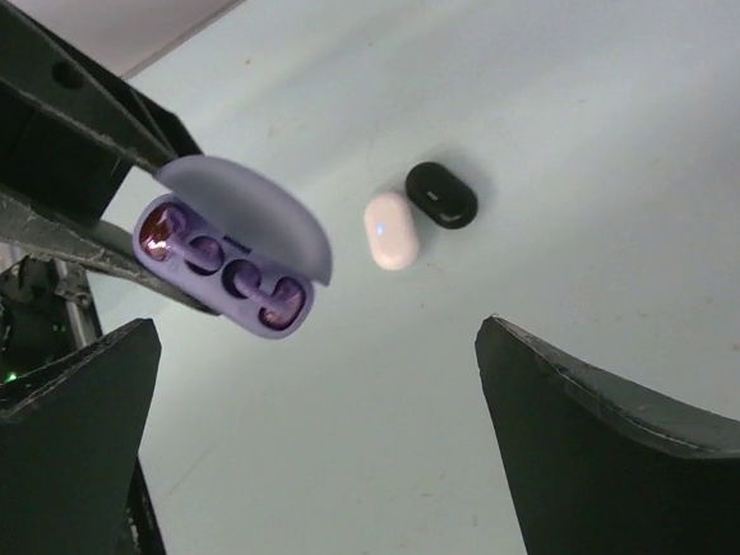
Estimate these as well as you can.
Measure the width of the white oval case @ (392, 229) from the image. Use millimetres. 39
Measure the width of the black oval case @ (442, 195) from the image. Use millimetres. 39
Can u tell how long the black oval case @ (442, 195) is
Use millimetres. 66
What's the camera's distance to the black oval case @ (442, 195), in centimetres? 43.9
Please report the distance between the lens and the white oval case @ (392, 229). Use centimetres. 44.4
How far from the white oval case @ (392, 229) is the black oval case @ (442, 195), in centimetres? 4.7
